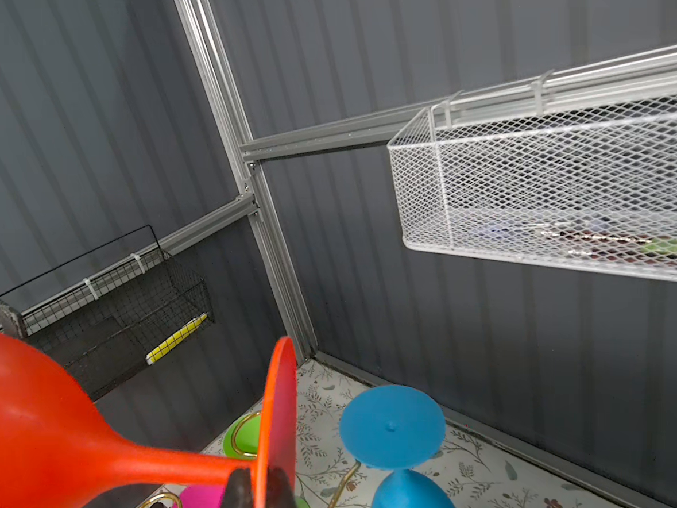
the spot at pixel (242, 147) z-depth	76.1 cm.
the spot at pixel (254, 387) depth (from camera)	86.8 cm.
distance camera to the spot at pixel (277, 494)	7.8 cm.
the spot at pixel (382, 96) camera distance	54.1 cm.
